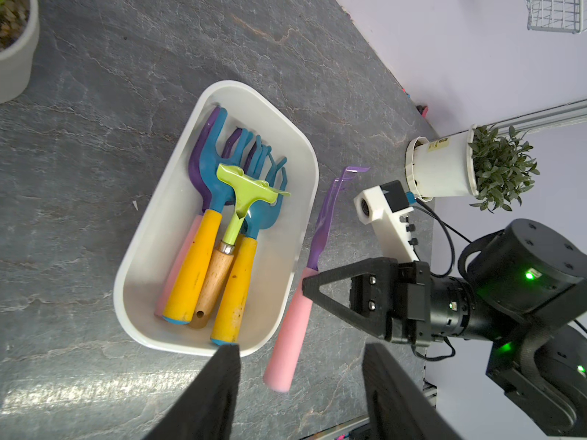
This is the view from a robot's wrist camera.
Seen from the camera, of pixel (463, 83) and pixel (160, 257) the further one is pixel (463, 83).
Measured from the camera, pixel (136, 325) is 20 cm away.
Pixel (268, 48) sits 36 cm from the camera.
Pixel (398, 44) is at a depth of 55 cm.
Measured from the camera, pixel (469, 55) is 55 cm away.
Looking through the camera, pixel (371, 295) is about 22 cm away.
